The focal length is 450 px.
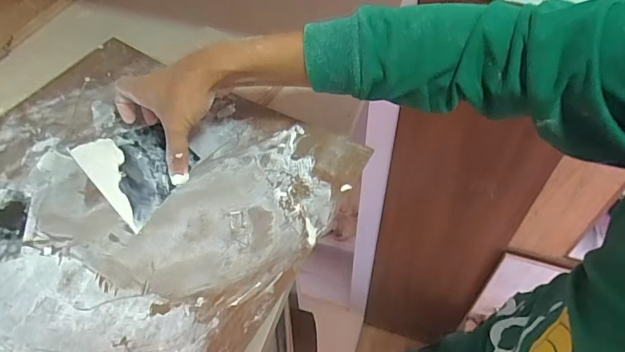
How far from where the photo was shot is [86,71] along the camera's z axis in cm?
56.4

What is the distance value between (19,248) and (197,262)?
0.549 ft

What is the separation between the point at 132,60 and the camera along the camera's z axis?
0.577 metres

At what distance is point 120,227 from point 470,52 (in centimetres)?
35.9

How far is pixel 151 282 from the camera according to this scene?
0.408 meters

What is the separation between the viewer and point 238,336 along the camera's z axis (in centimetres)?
38.2

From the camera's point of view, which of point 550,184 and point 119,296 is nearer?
point 119,296

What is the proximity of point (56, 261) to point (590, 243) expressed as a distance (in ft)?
4.650

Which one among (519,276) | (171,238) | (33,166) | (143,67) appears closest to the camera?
(171,238)

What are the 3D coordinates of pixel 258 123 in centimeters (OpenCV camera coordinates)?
(-6.2, -6.1, 51.9)

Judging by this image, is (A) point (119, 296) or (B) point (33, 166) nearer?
(A) point (119, 296)

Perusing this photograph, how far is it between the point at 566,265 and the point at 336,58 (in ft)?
4.552

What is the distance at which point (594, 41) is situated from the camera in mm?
300

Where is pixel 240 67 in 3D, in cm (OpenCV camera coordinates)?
(-6.5, -9.9, 40.5)

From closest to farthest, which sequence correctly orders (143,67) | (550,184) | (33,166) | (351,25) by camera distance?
(351,25) < (33,166) < (143,67) < (550,184)

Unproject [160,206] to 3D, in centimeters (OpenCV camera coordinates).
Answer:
(-15.2, 3.1, 45.5)

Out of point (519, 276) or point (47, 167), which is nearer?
point (47, 167)

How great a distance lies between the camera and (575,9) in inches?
12.55

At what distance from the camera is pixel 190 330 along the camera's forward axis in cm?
38.4

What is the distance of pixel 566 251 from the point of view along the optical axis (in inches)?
55.56

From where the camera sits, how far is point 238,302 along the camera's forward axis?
1.310 feet

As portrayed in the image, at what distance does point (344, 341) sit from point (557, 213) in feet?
4.639

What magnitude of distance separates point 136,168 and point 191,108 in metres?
0.105
